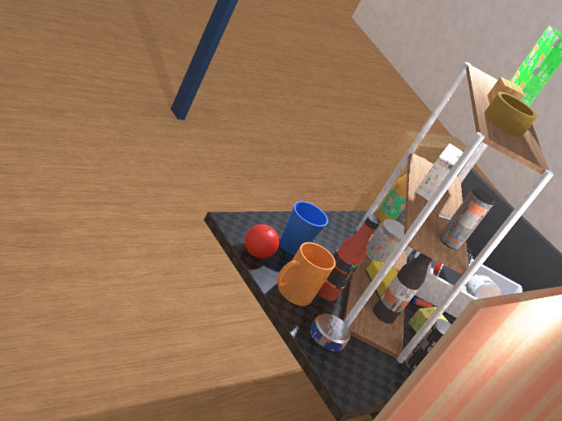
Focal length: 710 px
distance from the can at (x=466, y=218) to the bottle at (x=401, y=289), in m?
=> about 0.25 meters
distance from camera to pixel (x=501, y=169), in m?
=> about 4.89 meters
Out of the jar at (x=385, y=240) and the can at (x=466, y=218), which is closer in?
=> the can
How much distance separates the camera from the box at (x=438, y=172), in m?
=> about 1.63 meters
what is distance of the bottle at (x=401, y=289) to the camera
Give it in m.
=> about 1.63 meters
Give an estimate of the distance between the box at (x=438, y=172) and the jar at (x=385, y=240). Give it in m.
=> about 0.28 meters
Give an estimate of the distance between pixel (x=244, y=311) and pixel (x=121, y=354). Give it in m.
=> about 0.57 meters
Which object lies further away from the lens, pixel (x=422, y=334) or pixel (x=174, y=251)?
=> pixel (x=174, y=251)
